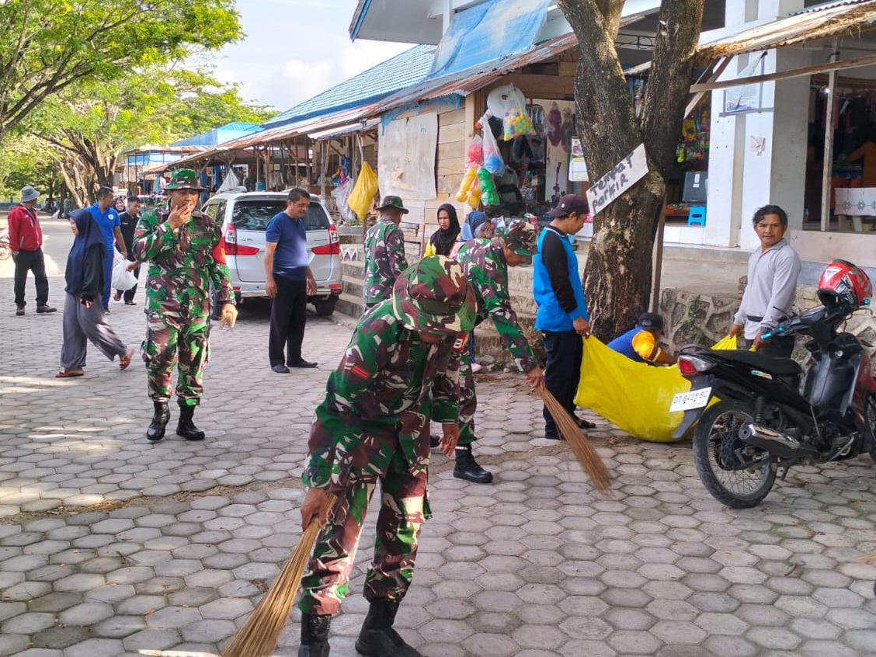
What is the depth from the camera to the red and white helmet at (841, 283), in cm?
495.7
